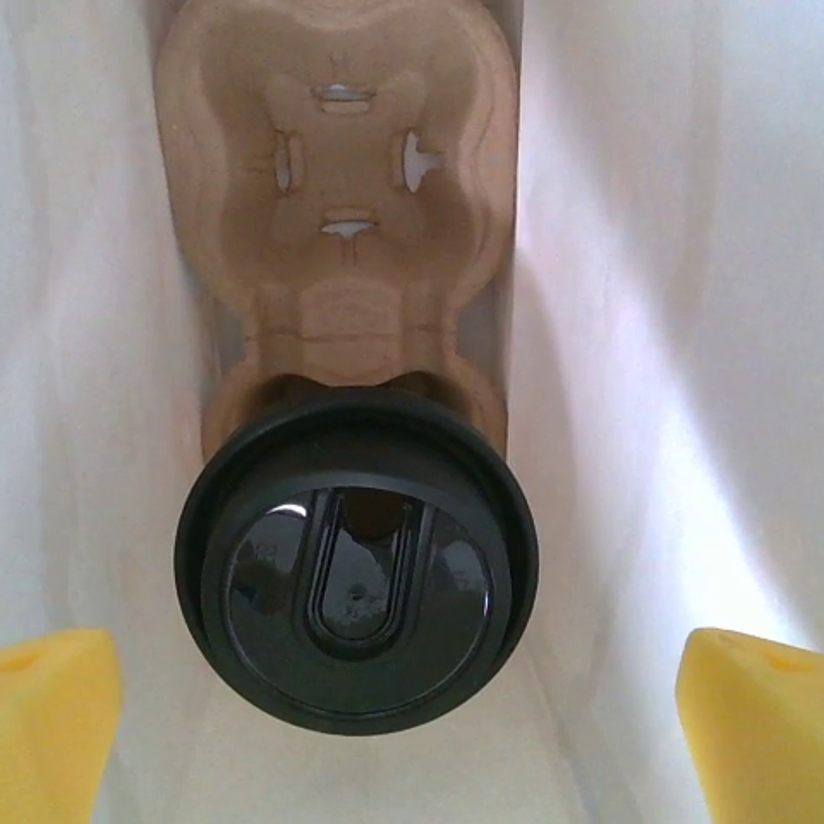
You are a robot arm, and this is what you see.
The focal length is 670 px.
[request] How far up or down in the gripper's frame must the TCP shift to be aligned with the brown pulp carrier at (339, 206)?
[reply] up 3 cm
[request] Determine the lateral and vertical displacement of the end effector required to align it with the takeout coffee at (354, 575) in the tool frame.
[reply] left 1 cm, then down 3 cm
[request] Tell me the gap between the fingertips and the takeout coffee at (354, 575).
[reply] around 6 cm
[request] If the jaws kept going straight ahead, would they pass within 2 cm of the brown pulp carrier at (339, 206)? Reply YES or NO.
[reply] NO
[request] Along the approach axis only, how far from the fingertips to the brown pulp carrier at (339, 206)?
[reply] around 17 cm
